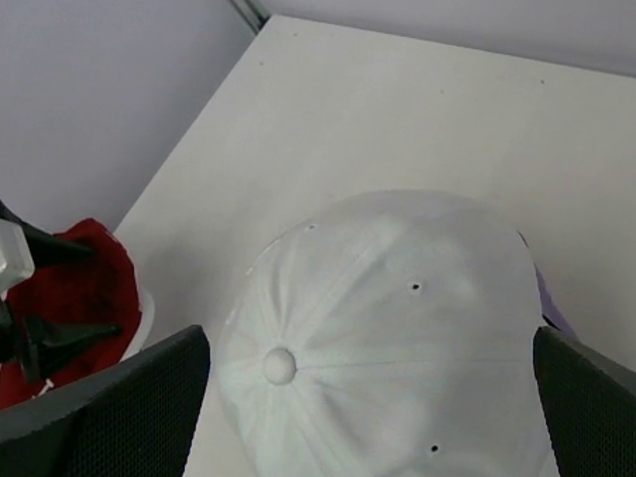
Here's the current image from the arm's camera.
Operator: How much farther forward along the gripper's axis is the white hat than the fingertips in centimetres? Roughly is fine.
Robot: 4
